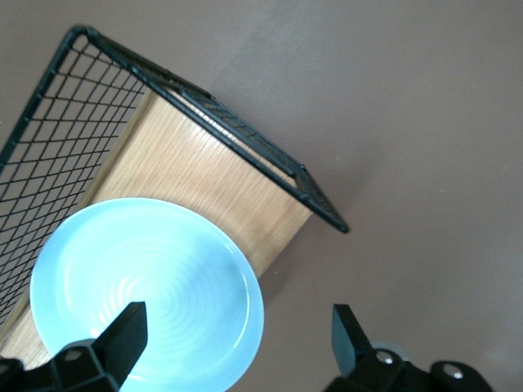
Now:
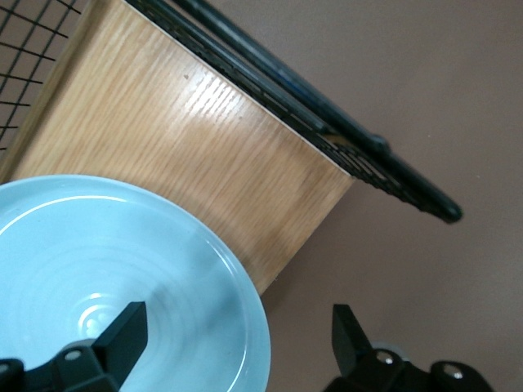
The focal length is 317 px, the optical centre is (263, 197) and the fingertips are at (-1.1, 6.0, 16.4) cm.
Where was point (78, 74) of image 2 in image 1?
[140, 132]
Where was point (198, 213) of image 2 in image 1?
[216, 221]
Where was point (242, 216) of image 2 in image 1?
[246, 223]
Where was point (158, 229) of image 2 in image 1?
[190, 232]
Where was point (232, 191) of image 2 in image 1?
[239, 207]
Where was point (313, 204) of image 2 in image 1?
[293, 217]
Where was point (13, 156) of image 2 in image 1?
[97, 183]
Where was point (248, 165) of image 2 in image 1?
[249, 191]
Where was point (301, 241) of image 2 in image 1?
[286, 241]
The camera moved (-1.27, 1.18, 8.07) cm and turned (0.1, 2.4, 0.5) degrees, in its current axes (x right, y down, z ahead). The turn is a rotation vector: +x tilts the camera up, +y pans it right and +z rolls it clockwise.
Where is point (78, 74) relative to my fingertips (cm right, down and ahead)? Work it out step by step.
Same point in image 1: (140, 132)
Lens distortion: small
Corrected for the turn = (140, 132) rotated by (-0.1, -2.4, -0.5) degrees = (124, 133)
Disparity in y = 133 - 74 = 59 px
Pixels from centre = 133 - 197 = -64 px
Depth = (focal length * move down - pixels from centre * move ahead) / disparity = (317 * 1.18 - (-64) * 8.07) / 59 = (374.06 - (-516.48)) / 59 = 890.54 / 59 = 15.1 cm
Right of the camera = (x - centre x) * depth / focal length = (78 - 263) * 15.1 / 317 = -8.8 cm
Down from the camera = (y - centre y) * depth / focal length = (74 - 197) * 15.1 / 317 = -5.9 cm
From the fingertips = (right, down, depth) - fingertips = (-8.8, -5.9, 15.1) - (-1.1, 6.0, 16.4) = (-7.7, -11.9, -1.3) cm
Between the fingers? no
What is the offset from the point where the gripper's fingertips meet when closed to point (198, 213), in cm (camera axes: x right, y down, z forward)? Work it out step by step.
Same point in image 1: (216, 221)
Lens distortion: small
Corrected for the turn = (216, 221) rotated by (-0.1, -2.4, -0.5) degrees = (203, 222)
Disparity in y = 222 - 213 = 9 px, too small to triangulate
Depth: about 16.7 cm
Right of the camera = (x - centre x) * depth / focal length = (198 - 263) * 16.7 / 317 = -3.4 cm
Down from the camera = (y - centre y) * depth / focal length = (213 - 197) * 16.7 / 317 = 0.8 cm
From the fingertips = (right, down, depth) - fingertips = (-3.4, 0.8, 16.7) - (-1.1, 6.0, 16.4) = (-2.3, -5.2, 0.3) cm
Between the fingers? no
